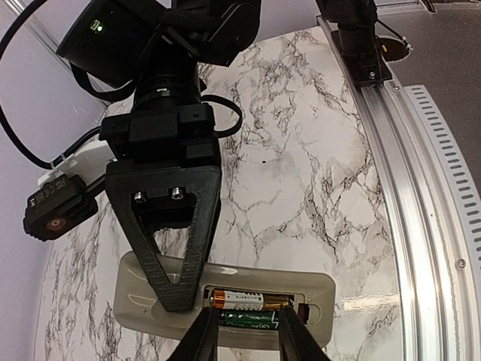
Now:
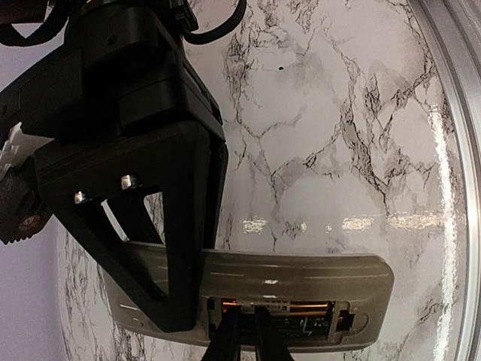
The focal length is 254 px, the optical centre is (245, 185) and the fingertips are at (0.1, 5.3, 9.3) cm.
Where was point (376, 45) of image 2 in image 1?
[333, 146]
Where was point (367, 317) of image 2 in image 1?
[319, 309]
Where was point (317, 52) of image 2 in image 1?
[290, 150]
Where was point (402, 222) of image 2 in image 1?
[348, 266]
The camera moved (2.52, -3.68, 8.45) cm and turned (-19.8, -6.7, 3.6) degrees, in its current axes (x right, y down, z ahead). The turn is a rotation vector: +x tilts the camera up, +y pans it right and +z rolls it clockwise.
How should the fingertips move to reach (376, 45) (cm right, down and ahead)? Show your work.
Same point in image 1: (333, 146)
Lens distortion: too large to triangulate
Estimated depth: about 19.5 cm
Right of the camera: about 12.6 cm
Down from the camera: about -13.4 cm
Offset = (right, down, depth) - fingertips = (12.6, -13.4, 19.5) - (0.1, 5.3, 9.3) = (12.5, -18.7, 10.2) cm
Would the fingertips close on that exact spot? no
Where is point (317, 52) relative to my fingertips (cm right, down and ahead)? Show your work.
Same point in image 1: (290, 150)
Lens distortion: too large to triangulate
Estimated depth: about 22.6 cm
Right of the camera: about 7.3 cm
Down from the camera: about -13.5 cm
Offset = (right, down, depth) - fingertips = (7.3, -13.5, 22.6) - (0.1, 5.3, 9.3) = (7.2, -18.8, 13.3) cm
Would the fingertips close on that exact spot? no
